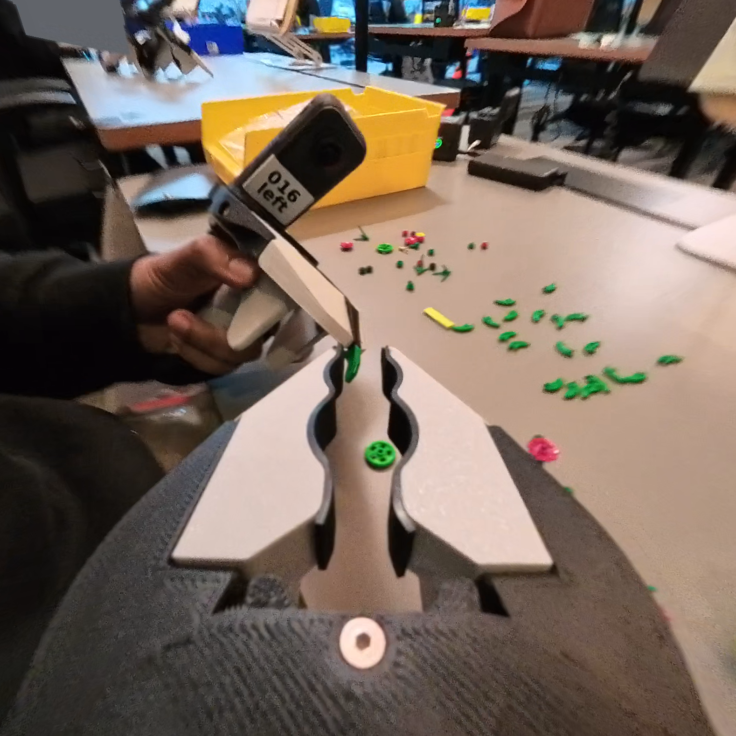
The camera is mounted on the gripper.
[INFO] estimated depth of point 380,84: 989 millimeters.
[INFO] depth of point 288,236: 237 millimeters.
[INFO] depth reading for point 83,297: 232 millimeters.
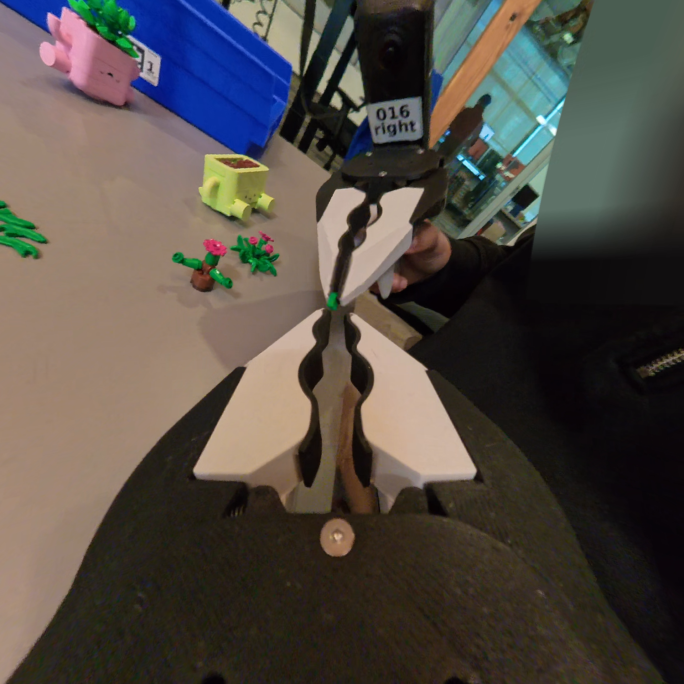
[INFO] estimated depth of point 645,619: 119 millimeters.
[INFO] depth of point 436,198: 178 millimeters.
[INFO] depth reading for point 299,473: 70 millimeters.
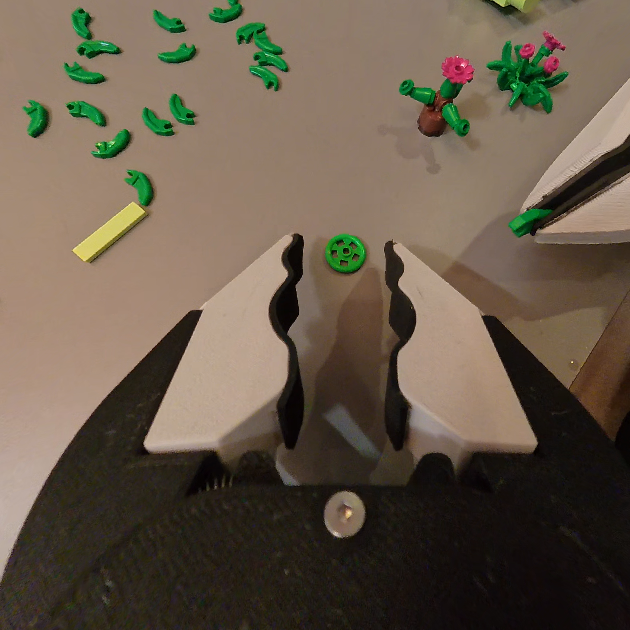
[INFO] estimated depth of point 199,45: 182 millimeters.
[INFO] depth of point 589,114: 179 millimeters.
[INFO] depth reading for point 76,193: 165 millimeters.
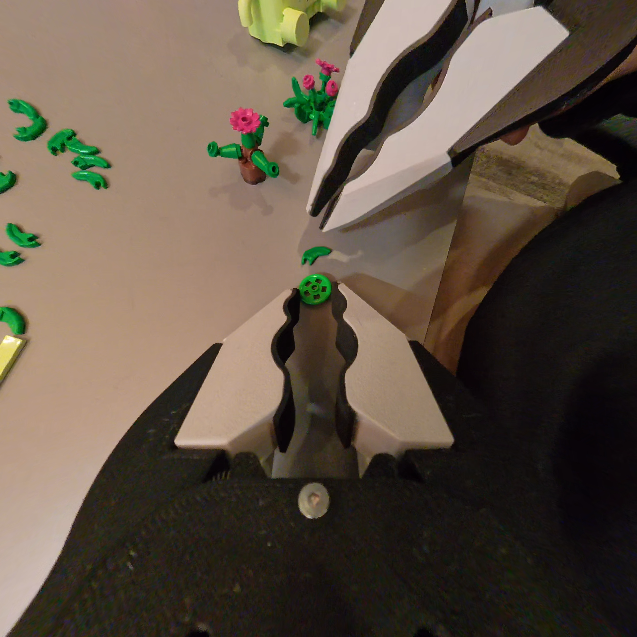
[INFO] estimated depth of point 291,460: 135 millimeters.
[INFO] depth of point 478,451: 62 millimeters.
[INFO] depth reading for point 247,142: 145 millimeters.
